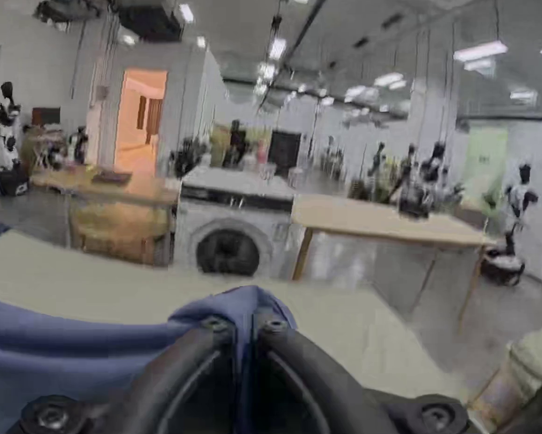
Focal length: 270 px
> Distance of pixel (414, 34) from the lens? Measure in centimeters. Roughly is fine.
514 cm
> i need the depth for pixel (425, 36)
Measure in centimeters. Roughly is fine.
485 cm
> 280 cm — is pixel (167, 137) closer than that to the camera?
no
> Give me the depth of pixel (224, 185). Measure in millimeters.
1302 mm
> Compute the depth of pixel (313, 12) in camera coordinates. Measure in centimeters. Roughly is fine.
388 cm
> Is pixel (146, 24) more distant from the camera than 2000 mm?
yes
